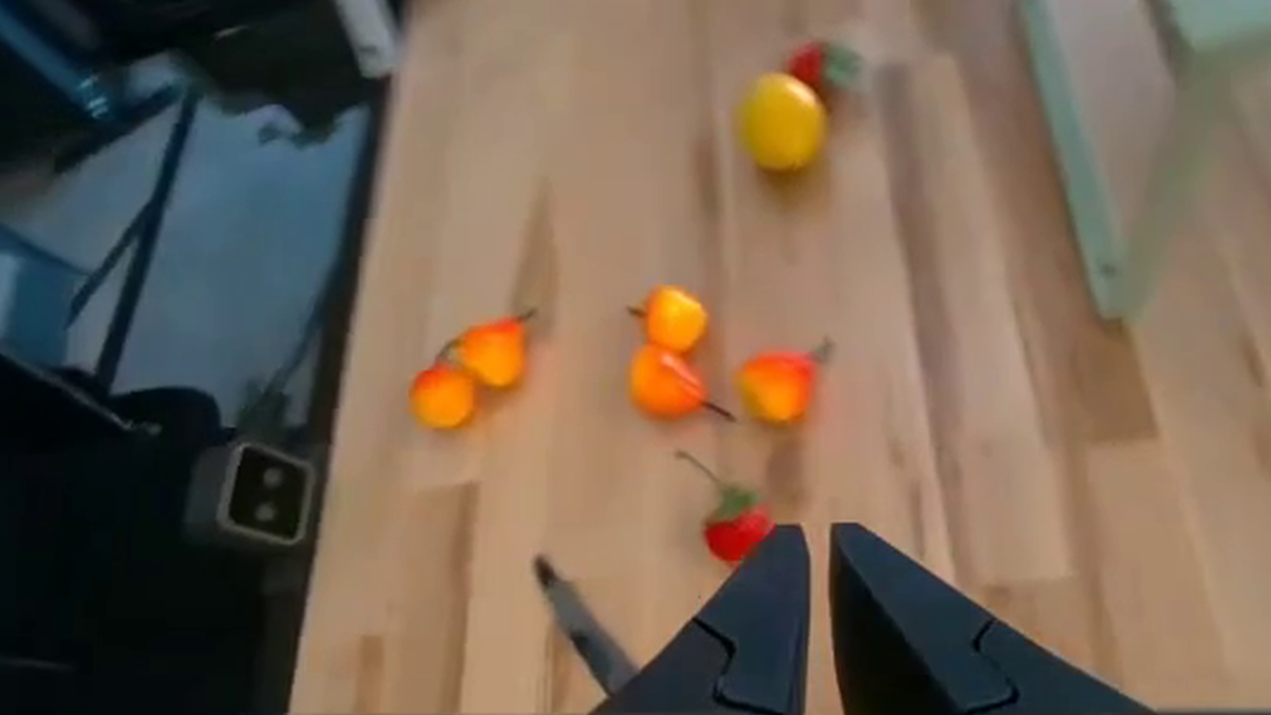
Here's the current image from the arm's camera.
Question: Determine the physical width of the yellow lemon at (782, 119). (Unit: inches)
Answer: Approx. 1.6 in

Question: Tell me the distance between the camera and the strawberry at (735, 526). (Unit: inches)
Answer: Approx. 12.5 in

